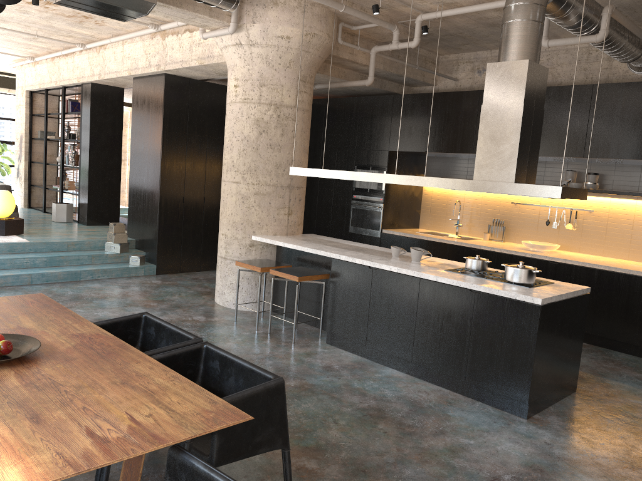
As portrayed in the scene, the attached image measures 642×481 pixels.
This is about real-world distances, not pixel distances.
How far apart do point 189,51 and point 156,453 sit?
563 cm

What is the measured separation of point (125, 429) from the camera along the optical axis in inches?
80.2

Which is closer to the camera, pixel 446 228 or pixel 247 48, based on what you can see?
pixel 247 48

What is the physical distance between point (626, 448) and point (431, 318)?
1693 mm

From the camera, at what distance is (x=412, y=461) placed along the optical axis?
11.4ft

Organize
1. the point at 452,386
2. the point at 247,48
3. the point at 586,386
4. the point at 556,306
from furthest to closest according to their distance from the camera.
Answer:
the point at 247,48 > the point at 586,386 > the point at 452,386 > the point at 556,306

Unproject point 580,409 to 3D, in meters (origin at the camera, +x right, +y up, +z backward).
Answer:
(2.12, -1.38, -4.54)

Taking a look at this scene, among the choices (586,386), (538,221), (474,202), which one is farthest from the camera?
(474,202)

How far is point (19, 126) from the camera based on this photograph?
12.4 metres

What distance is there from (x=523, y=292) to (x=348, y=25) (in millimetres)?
4217

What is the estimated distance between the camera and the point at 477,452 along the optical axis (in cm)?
367

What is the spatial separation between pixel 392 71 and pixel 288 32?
2480mm

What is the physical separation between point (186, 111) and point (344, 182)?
274cm

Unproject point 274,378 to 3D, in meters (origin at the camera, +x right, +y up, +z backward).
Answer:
(-0.23, -0.68, -2.72)

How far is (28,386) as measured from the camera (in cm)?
234

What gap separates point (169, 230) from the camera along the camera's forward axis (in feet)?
28.1

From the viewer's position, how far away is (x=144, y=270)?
8.36 m

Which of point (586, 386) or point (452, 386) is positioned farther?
point (586, 386)

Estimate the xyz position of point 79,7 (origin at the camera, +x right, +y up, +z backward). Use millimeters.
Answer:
(-2167, 2094, -4984)

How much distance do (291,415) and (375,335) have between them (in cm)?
151

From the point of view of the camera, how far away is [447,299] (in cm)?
471

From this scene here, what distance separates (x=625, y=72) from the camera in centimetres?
712

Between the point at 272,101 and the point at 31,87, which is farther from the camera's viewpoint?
the point at 31,87
